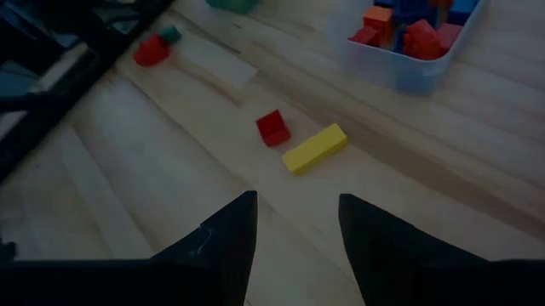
[request] What would it take, sideways and vertically, for the arm to point at the small red cube at (368, 37) in inches?
[reply] right by 3.8 inches / up by 2.8 inches
[request] The yellow bar, left of the hand or right of it?
[reply] right
[request] Which way is the red block at (275, 134) from the gripper, left or right?
[reply] left
[request] how far in front of the tool tip is the small red cube at (368, 37), along the approach
(in inches)
[reply] around 9.9 inches
[request] fingertips to the yellow bar, forward component along the approach axis only in inches?
[reply] around 7.7 inches
